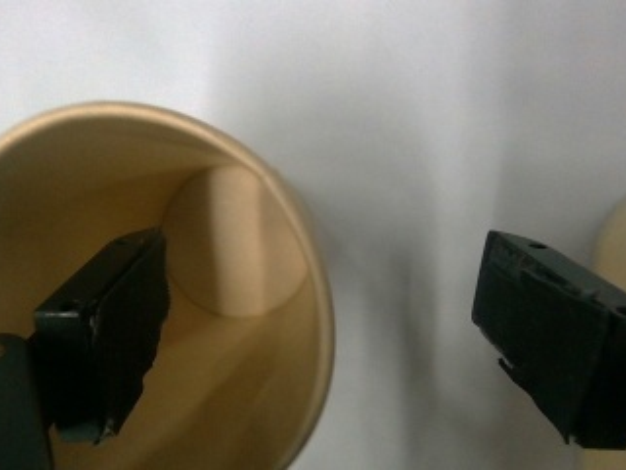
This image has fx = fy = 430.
* **point x=243, y=30 depth value:** 0.135 m
* **point x=263, y=292 depth value:** 0.147 m
* **point x=411, y=337 depth value:** 0.150 m
* **point x=151, y=34 depth value:** 0.138 m
* **point x=507, y=263 depth value:** 0.089 m
* **point x=61, y=304 depth value:** 0.061 m
* **estimated depth of point x=108, y=134:** 0.075 m
* **distance point x=151, y=34 to point x=243, y=30:** 0.032 m
